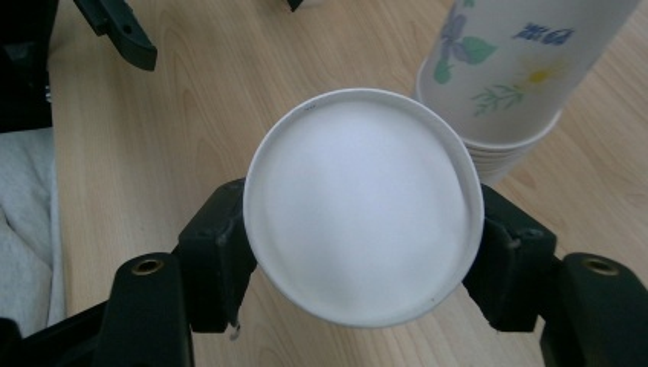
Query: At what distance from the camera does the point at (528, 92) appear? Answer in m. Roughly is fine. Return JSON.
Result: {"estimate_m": 0.13}
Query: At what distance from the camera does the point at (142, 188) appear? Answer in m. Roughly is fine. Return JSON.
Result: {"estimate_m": 0.27}
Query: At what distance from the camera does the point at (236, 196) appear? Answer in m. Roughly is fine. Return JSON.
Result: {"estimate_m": 0.09}
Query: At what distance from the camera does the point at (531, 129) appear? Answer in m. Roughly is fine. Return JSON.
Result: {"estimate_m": 0.15}
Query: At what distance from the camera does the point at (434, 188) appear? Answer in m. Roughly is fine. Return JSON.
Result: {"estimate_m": 0.08}
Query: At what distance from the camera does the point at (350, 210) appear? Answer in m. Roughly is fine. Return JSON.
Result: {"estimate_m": 0.08}
